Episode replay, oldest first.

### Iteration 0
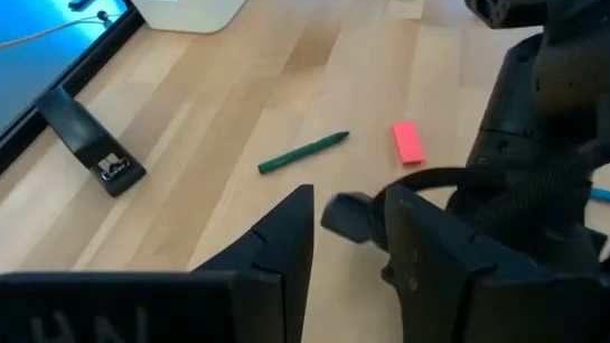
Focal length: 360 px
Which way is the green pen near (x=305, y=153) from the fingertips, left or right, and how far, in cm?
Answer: left 2.2

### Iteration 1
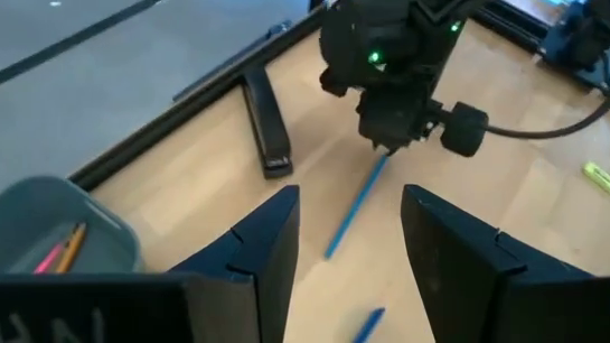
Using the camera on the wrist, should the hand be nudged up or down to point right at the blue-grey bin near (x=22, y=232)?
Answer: down
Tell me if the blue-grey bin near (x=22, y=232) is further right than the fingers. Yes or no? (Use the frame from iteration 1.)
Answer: No.
